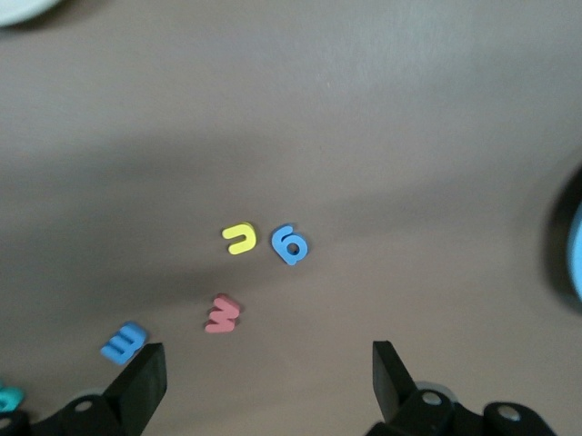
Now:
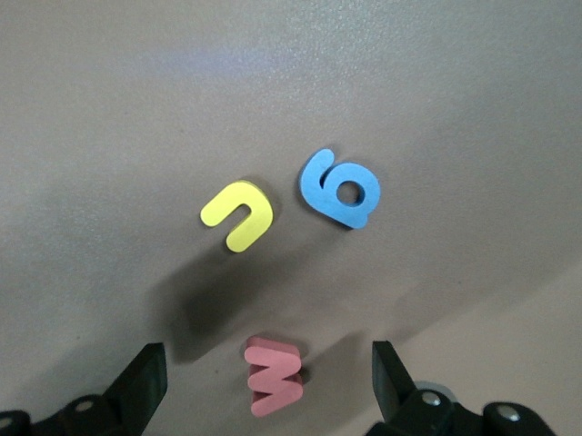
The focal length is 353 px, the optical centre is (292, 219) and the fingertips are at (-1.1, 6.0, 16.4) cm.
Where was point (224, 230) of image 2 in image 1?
[230, 242]
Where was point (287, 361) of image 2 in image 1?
[232, 311]
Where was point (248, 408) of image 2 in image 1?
[204, 327]
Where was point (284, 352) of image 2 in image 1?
[233, 306]
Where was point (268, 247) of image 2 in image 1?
[247, 257]
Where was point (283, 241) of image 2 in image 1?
[255, 256]
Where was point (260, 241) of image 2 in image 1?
[244, 253]
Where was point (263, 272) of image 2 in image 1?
[239, 267]
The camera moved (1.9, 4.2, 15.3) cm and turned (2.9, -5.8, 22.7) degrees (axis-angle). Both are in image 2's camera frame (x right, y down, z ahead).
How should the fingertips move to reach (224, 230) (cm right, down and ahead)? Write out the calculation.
Same point in image 1: (230, 242)
Lens distortion: small
With the camera's turn undone = (230, 242) rotated by (-2.9, 5.8, -22.7) degrees = (282, 274)
Disparity in x = 282 - 224 = 58 px
Pixels from centre = 282 - 292 = -10 px
Depth = (focal length * move right - pixels from centre * move ahead) / disparity = (353 * 1.9 - (-10) * 15.3) / 58 = (670.7 - (-153)) / 58 = 823.7 / 58 = 14.2 cm
Right of the camera = (x - centre x) * depth / focal length = (224 - 292) * 14.2 / 353 = -2.7 cm
Down from the camera = (y - centre y) * depth / focal length = (230 - 219) * 14.2 / 353 = 0.4 cm
From the fingertips = (right, down, depth) - fingertips = (-2.7, 0.4, 14.2) - (-1.1, 6.0, 16.4) = (-1.6, -5.6, -2.2) cm
If I closed now, would that point be between the fingertips? no
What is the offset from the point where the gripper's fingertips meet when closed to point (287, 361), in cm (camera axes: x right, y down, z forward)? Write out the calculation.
Same point in image 1: (232, 311)
Lens distortion: small
With the camera's turn undone = (232, 311) rotated by (-2.9, 5.8, -22.7) degrees = (311, 339)
Disparity in x = 311 - 287 = 24 px
Pixels from centre = 311 - 292 = 19 px
Depth = (focal length * move right - pixels from centre * move ahead) / disparity = (353 * 1.9 - 19 * 15.3) / 24 = (670.7 - 290.7) / 24 = 380 / 24 = 15.8 cm
Right of the camera = (x - centre x) * depth / focal length = (287 - 292) * 15.8 / 353 = -0.2 cm
Down from the camera = (y - centre y) * depth / focal length = (361 - 219) * 15.8 / 353 = 6.4 cm
From the fingertips = (right, down, depth) - fingertips = (-0.2, 6.4, 15.8) - (-1.1, 6.0, 16.4) = (0.9, 0.4, -0.6) cm
If I closed now, would that point be between the fingertips? yes
